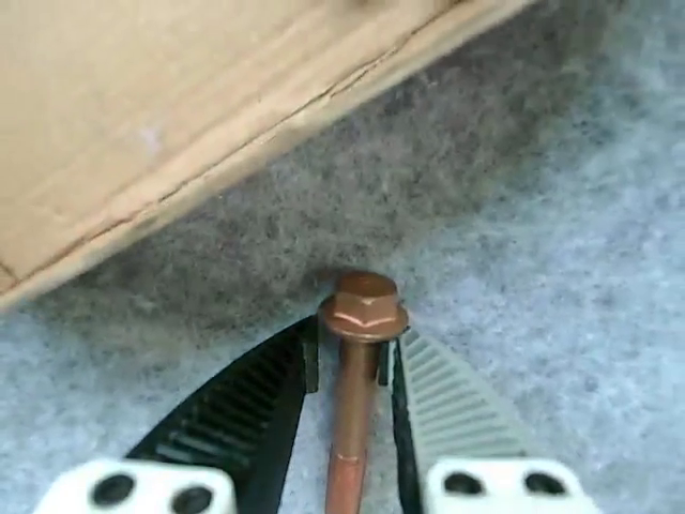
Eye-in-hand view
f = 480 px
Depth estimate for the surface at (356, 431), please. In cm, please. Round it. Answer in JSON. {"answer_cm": 11}
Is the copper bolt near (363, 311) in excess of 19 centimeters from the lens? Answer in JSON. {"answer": false}
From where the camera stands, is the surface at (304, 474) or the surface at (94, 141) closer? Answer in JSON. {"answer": "surface at (94, 141)"}
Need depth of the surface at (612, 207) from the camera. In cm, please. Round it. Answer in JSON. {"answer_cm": 10}
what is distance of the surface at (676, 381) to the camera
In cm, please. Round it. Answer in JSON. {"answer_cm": 11}
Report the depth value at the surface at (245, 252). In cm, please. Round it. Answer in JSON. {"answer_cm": 11}
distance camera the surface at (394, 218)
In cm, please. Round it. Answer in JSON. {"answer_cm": 10}
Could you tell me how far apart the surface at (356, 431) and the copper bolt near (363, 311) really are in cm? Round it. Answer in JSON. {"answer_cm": 3}
